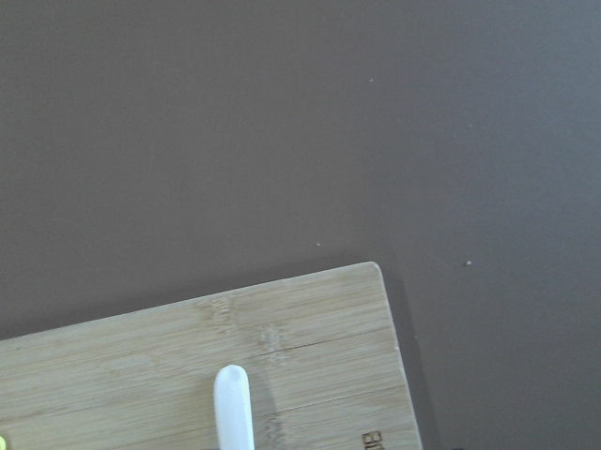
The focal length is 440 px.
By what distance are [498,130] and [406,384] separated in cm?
14.4

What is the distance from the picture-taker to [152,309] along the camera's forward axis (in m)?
0.22

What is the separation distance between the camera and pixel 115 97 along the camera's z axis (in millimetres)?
235

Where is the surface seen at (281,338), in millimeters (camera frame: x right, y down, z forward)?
(-10, 57, 222)

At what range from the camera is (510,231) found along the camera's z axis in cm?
23.6

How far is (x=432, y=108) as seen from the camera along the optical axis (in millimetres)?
237

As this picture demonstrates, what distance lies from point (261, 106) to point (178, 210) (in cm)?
7.2

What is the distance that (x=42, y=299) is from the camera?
23.4 centimetres

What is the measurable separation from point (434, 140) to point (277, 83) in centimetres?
9.0

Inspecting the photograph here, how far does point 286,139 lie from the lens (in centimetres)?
23.6

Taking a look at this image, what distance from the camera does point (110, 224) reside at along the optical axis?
23.5cm

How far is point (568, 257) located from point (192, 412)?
0.21 meters

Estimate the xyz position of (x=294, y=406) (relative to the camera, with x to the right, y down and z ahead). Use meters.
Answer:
(-0.003, 0.091, 0.221)

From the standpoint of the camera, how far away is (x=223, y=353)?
0.727ft

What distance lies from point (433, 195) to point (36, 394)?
0.23 meters

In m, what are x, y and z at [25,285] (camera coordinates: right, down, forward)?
(-0.148, 0.031, 0.234)

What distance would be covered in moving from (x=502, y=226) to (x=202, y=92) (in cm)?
17.8

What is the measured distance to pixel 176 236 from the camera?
9.25 inches
